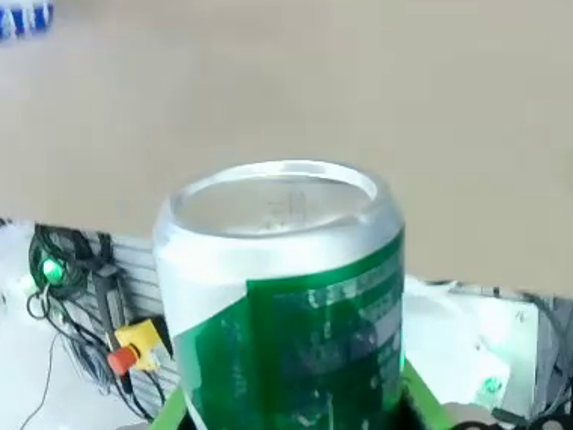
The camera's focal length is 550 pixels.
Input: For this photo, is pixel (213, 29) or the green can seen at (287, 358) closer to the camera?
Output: green can seen at (287, 358)
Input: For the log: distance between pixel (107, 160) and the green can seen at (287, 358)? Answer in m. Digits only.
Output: 0.474
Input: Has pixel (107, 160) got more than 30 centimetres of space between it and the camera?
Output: Yes.
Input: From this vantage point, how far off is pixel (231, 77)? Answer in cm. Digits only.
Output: 39.1
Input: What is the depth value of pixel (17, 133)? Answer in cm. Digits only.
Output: 62.9
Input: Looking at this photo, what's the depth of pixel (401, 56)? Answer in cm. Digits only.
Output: 30.8
